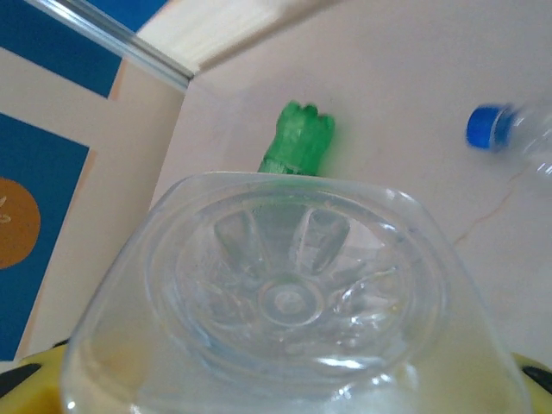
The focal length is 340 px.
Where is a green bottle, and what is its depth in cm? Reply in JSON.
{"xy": [304, 137], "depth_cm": 34.3}
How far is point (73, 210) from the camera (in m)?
0.652
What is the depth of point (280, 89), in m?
0.482
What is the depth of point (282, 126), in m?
0.353
